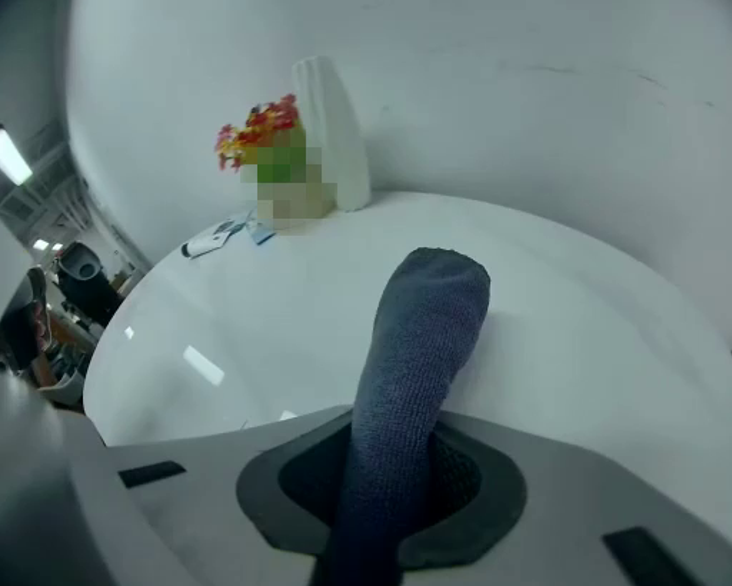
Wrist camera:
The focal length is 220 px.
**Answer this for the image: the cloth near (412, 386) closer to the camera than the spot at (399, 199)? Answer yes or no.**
yes

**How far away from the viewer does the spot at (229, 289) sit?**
27.6 cm

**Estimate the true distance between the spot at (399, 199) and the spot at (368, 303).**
20.1 cm

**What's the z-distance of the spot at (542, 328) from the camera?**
12.4 cm

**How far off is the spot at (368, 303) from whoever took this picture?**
18.6 cm

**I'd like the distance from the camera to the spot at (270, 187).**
30.3 cm

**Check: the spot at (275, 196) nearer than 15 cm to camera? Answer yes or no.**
no

